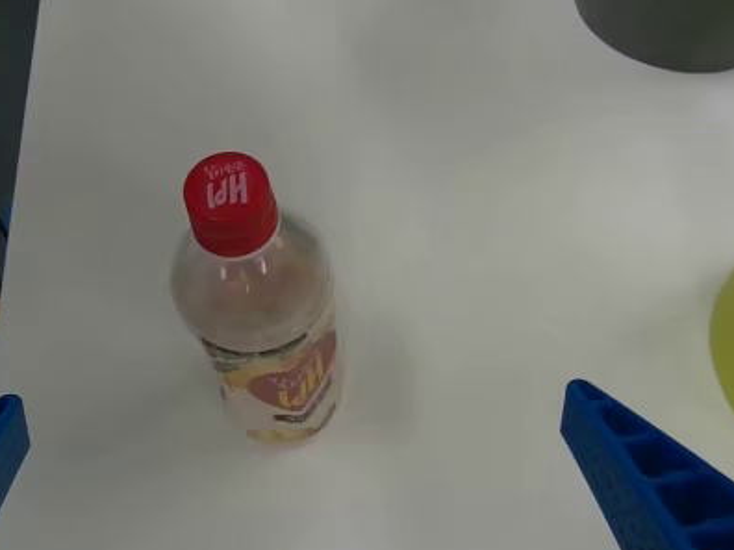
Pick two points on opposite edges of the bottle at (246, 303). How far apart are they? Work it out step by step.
Physical size ≈ 6.1 cm
Edge pixels: (191, 331), (329, 262)
Size in pixels = √((329 − 191)² + (331 − 262)²) = 154 px
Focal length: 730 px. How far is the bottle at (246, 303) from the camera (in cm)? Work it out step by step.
Depth = focal length × physical size / size in pixels = 730 × 6.1 / 154 = 28.9 cm
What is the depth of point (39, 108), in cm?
55.3
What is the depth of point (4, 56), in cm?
170.0
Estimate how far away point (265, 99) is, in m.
0.55
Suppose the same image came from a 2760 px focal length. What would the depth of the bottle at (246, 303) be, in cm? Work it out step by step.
Depth = focal length × physical size / size in pixels = 2760 × 6.1 / 154 = 109.3 cm
